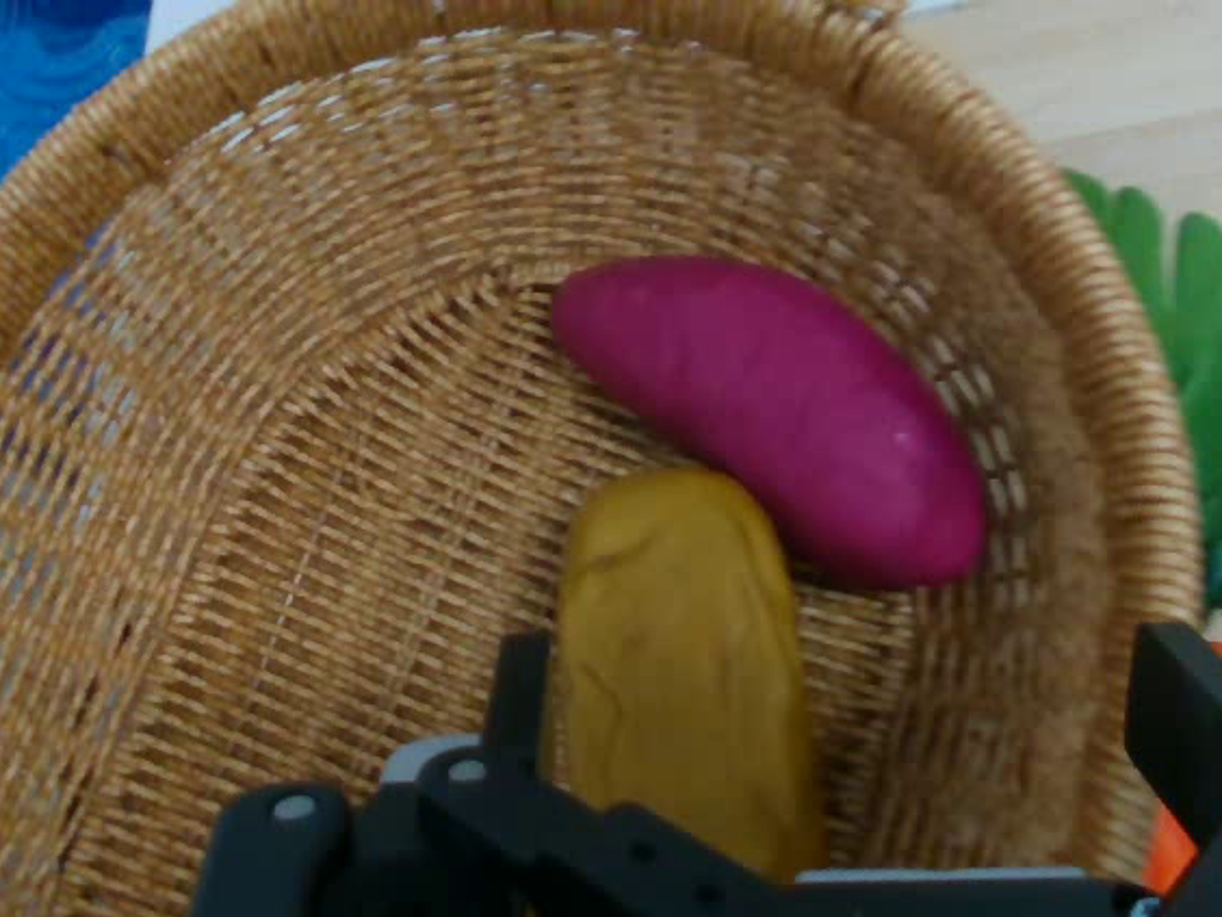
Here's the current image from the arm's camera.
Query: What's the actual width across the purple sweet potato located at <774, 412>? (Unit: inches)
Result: 1.7 in
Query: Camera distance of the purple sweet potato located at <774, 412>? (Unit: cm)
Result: 26.3 cm
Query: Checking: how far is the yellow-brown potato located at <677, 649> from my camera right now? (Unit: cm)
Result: 24.4 cm
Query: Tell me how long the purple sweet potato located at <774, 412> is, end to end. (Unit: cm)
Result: 10.4 cm
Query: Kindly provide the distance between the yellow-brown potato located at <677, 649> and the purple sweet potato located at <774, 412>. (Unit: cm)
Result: 5.3 cm
